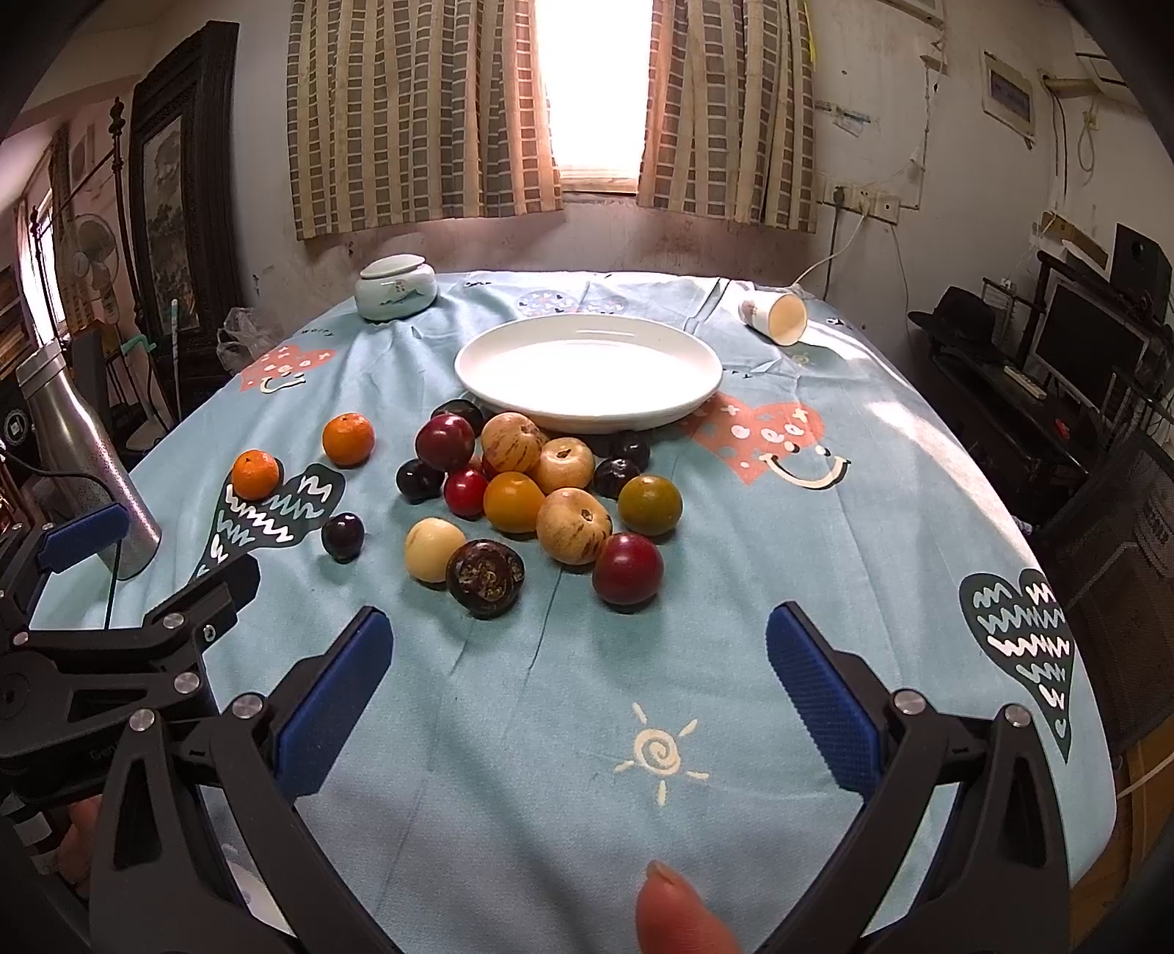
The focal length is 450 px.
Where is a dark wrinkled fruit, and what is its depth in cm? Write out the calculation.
Pixel: (486, 574)
Endpoints: (458, 548), (513, 603)
Size in the image = sqrt((513 - 458)**2 + (603 - 548)**2) = 78 px
Actual size ~ 4.2 cm
Distance = focal length * actual size / size in the image = 450 * 4.2 / 78 = 24.2 cm
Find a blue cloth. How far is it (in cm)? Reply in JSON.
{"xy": [503, 793], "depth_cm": 15.9}
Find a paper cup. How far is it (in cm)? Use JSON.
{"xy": [776, 316], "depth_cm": 52.0}
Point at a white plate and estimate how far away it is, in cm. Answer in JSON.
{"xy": [572, 372], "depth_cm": 45.4}
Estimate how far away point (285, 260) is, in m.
1.227
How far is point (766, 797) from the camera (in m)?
0.152
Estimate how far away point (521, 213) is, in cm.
103.0
